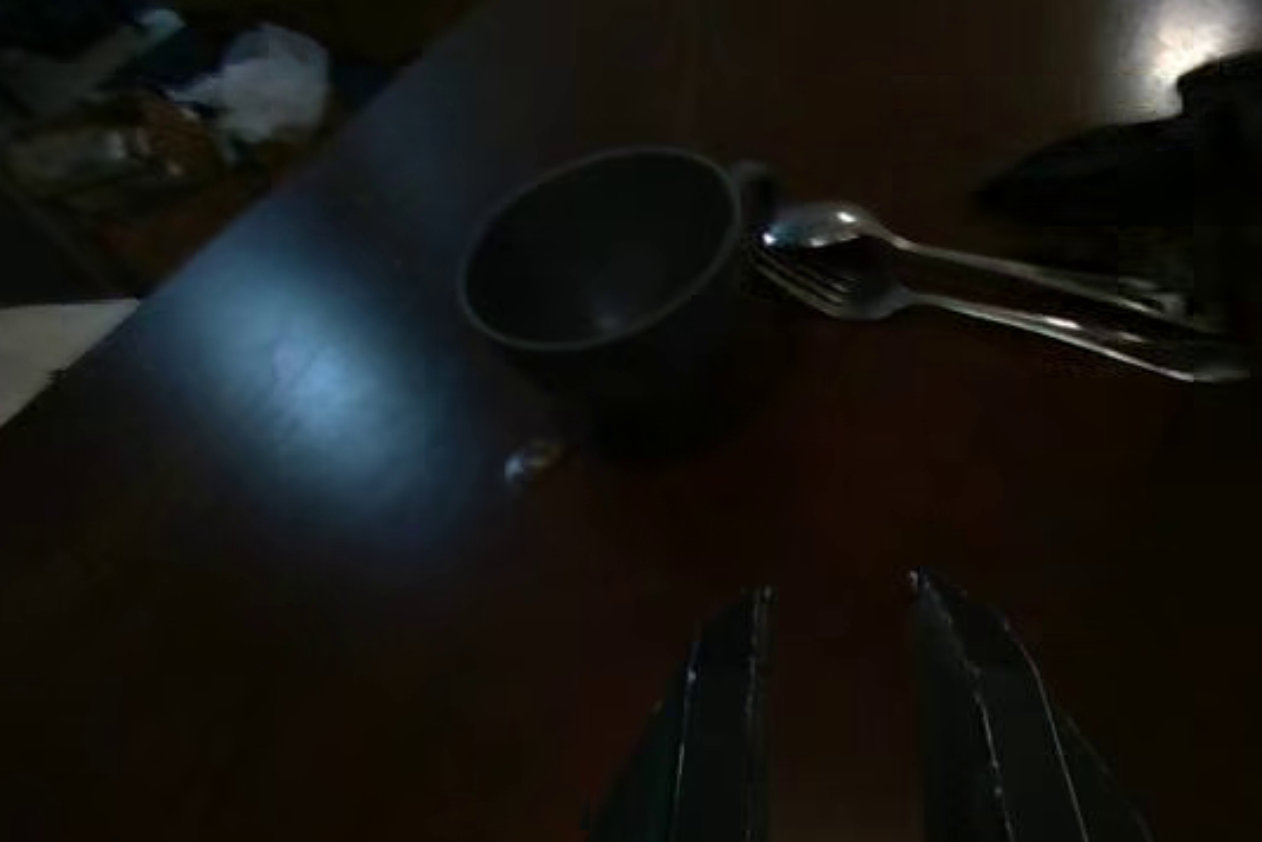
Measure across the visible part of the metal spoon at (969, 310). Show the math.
True span ≈ 16.6 cm
Edge pixels: (762, 273), (1245, 360)
Span in pixels = sqrt((1245 - 762)^2 + (360 - 273)^2) = 491 px
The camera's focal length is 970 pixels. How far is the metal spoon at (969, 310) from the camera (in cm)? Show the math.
Depth = focal length * true span / span in pixels = 970 * 16.6 / 491 = 32.8 cm
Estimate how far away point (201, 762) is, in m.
0.287
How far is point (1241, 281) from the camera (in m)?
0.304
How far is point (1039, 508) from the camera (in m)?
0.275
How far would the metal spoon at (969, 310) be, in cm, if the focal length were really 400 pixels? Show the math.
Depth = focal length * true span / span in pixels = 400 * 16.6 / 491 = 13.5 cm
